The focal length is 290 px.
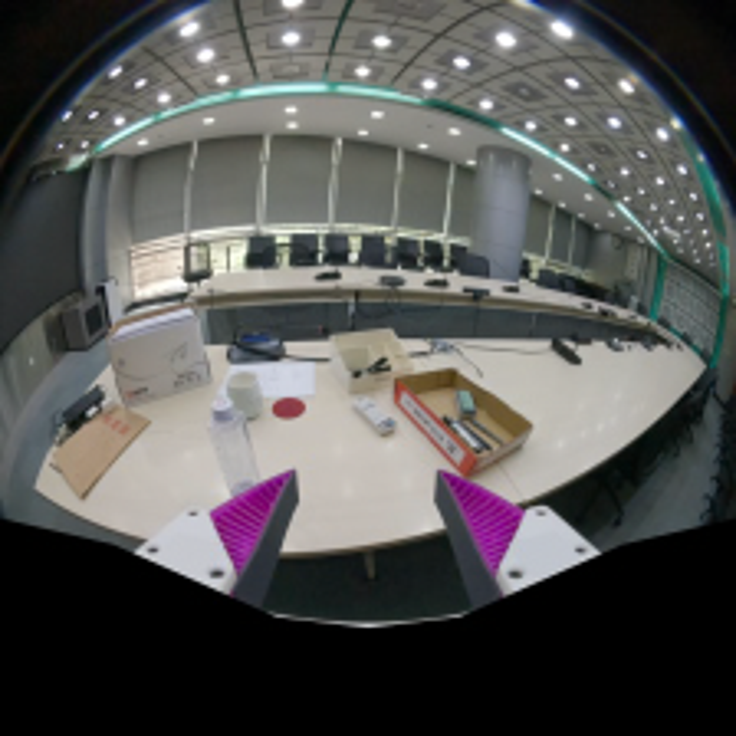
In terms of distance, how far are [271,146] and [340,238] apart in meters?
2.354

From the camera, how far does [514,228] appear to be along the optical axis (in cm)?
391.5

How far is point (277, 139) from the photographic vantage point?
3.784 meters

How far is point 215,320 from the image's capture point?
7.153ft

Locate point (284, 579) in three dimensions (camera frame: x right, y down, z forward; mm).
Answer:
(-428, 1068, 1084)

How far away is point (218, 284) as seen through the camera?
6.827 feet

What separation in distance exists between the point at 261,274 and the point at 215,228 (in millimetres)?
3023

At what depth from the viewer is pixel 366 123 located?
3.330 meters

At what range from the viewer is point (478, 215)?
13.760 feet

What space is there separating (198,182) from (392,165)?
380.6cm

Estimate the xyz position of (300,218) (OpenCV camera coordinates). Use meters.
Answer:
(-1.295, -2.770, 4.765)

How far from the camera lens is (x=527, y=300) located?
2.453 meters

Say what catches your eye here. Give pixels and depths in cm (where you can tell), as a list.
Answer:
- small clear bottle (231, 422)
- white box (159, 349): 65.0 cm
- flat brown packet (100, 448)
- open cardboard box (363, 356): 91.2 cm
- long white table (560, 412): 81.5 cm
- low tray-like box (464, 415): 75.8 cm

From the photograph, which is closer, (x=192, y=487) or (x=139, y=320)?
(x=192, y=487)

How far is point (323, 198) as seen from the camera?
4721 mm

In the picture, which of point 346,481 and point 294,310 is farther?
point 294,310

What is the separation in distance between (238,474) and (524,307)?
9.170 ft

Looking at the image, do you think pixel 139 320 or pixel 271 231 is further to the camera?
pixel 271 231
